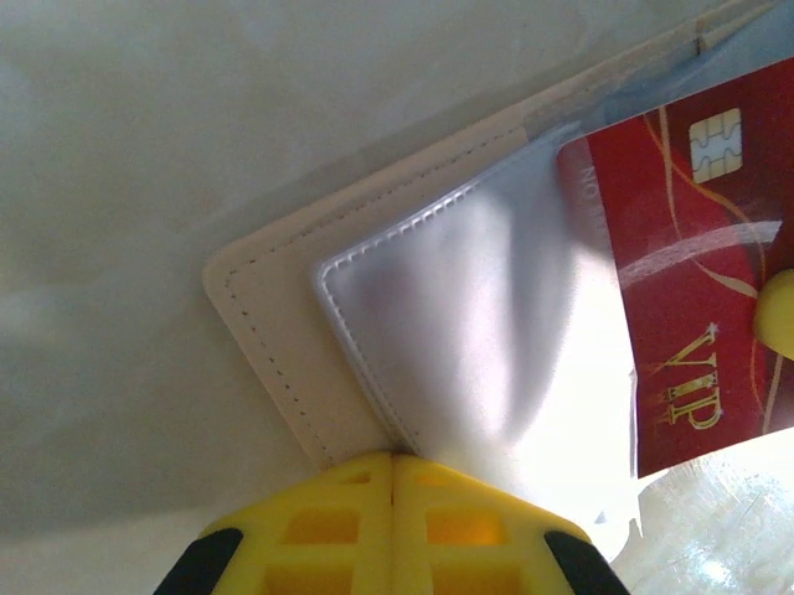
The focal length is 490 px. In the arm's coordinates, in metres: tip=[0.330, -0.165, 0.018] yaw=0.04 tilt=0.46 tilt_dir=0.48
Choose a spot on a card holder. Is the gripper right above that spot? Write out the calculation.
Card holder: at (266, 335)
Spot straight below the gripper: (383, 467)
Gap right in the picture ≈ -0.022 m
Gap up in the picture ≈ 0.031 m
Picture right, in the arm's axes = (cos(yaw), sin(yaw)) = (cos(0.04), sin(0.04)) = (0.999, 0.040)
Picture up, in the arm's axes = (-sin(yaw), cos(yaw)) = (-0.040, 0.999)
Move = gap right × picture right + gap up × picture up = -0.022 × (0.999, 0.040) + 0.031 × (-0.040, 0.999) = (-0.023, 0.030) m
Goal = tip + move = (0.330, -0.165) + (-0.023, 0.030) = (0.307, -0.135) m
Distance to move = √((-0.023)² + 0.030²) = 0.038 m
Lined up (within 0.02 m)? 0.038 ≥ 0.02, so no
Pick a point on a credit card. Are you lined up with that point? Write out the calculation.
Credit card: at (695, 248)
Spot straight below the gripper: (383, 467)
Gap right in the picture ≈ 0.057 m
Gap up in the picture ≈ 0.044 m
Picture right, in the arm's axes = (cos(yaw), sin(yaw)) = (cos(0.04), sin(0.04)) = (0.999, 0.040)
Picture up, in the arm's axes = (-sin(yaw), cos(yaw)) = (-0.040, 0.999)
Move = gap right × picture right + gap up × picture up = 0.057 × (0.999, 0.040) + 0.044 × (-0.040, 0.999) = (0.055, 0.046) m
Goal = tip + move = (0.330, -0.165) + (0.055, 0.046) = (0.385, -0.119) m
Distance to move = √(0.055² + 0.046²) = 0.072 m
Lined up (within 0.02 m)? 0.072 ≥ 0.02, so no
